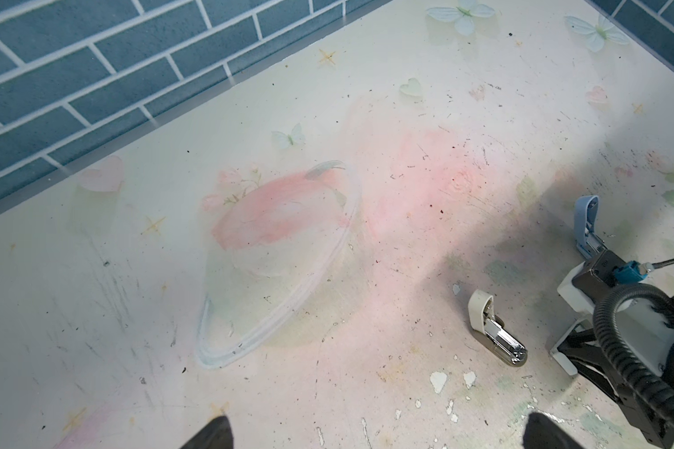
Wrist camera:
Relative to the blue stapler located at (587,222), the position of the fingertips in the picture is lower.
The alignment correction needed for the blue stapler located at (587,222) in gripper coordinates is 25 cm right and 4 cm down.
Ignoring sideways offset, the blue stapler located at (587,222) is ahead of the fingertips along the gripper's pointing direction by 27 cm.
